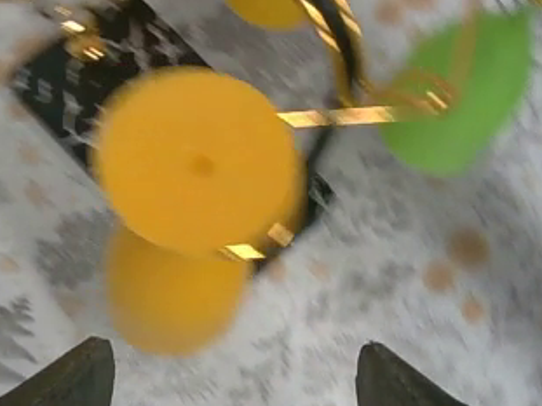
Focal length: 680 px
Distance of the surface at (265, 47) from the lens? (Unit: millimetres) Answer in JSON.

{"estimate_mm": 637}

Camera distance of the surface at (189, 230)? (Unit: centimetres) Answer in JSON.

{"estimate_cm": 24.1}

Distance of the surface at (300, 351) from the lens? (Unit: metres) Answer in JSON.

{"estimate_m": 0.539}

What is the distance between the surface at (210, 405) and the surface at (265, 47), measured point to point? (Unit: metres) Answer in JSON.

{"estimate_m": 0.325}

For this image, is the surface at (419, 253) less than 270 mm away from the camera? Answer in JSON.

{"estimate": false}

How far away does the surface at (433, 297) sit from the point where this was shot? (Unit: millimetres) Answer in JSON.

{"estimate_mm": 578}

